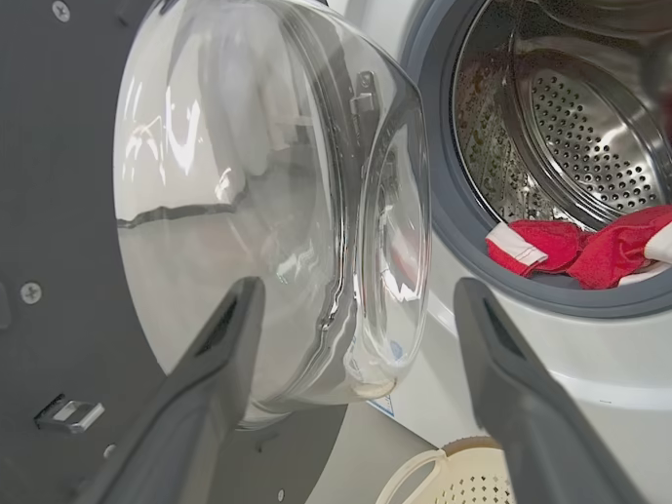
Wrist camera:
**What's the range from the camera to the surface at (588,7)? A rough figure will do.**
About 649 mm.

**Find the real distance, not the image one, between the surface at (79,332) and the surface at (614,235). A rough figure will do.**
Roughly 420 mm in a straight line.

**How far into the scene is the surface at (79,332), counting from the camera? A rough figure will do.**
Approximately 186 mm.

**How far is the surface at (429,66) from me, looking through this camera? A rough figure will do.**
About 474 mm.

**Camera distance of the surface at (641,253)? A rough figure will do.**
Estimated at 416 mm.

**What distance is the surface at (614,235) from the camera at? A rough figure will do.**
Maybe 418 mm.

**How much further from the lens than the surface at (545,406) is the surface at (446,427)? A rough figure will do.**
That's about 574 mm.

